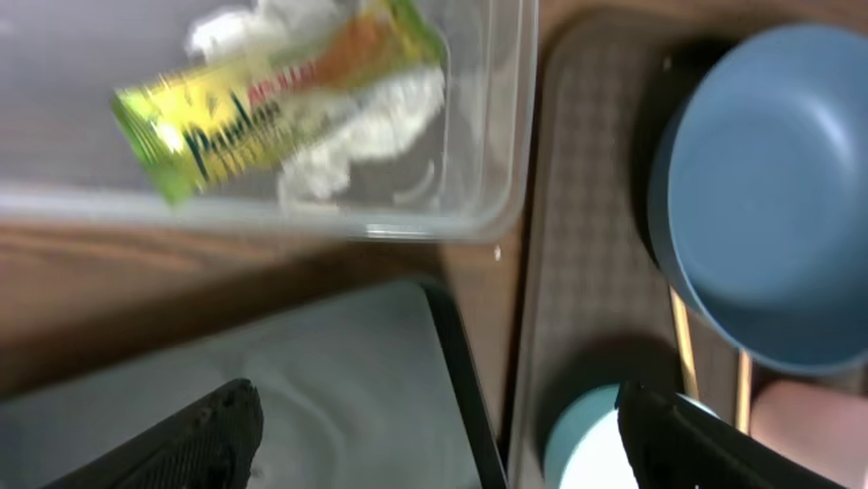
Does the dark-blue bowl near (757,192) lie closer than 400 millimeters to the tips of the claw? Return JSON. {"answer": true}
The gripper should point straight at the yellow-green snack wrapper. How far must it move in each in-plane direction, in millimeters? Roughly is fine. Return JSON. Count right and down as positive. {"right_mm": -83, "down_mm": -42}
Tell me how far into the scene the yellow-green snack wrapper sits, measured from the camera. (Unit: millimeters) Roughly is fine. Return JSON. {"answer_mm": 177}
